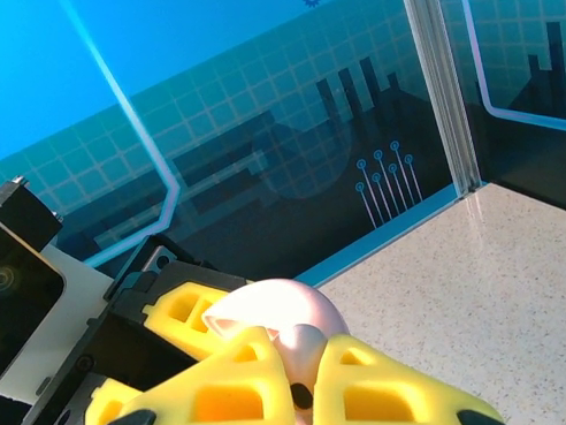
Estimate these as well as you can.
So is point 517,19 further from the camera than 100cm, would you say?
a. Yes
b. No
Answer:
b
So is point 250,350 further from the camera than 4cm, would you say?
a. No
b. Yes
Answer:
b
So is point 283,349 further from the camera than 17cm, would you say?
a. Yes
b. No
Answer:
b
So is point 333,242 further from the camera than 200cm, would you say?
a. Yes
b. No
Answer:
b
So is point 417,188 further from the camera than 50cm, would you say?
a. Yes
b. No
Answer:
a
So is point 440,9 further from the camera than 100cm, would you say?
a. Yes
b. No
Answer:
b
